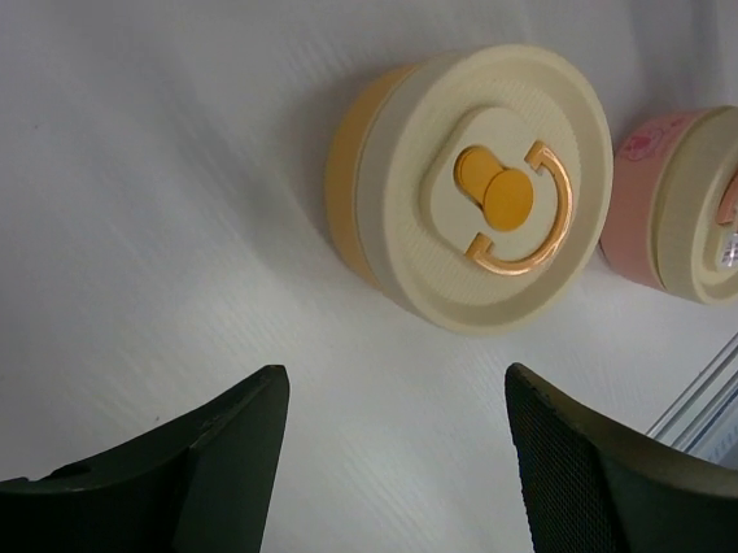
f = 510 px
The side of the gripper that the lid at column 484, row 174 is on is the right.
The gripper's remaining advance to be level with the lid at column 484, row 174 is 3.2 in.
